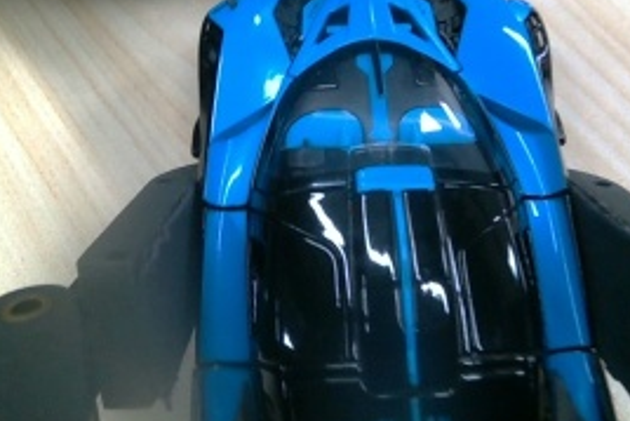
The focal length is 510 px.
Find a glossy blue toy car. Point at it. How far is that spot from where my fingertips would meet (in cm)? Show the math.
Where the fingertips would meet: pixel (371, 198), depth ≈ 11.2 cm
Glossy blue toy car: pixel (396, 337), depth ≈ 7.0 cm
Forward = object depth - fingertip depth = 7.0 - 11.2 = -4.2 cm
Right of the fingertips ≈ 0.0 cm
Down from the fingertips ≈ 1.6 cm
Straight-line distance = √(forward² + right² + down²) = √((-4.2)² + 0.0² + 1.6²) = 4.5 cm
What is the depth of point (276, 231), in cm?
7.6
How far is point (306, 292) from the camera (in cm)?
7.2
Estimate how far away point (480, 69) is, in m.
0.082
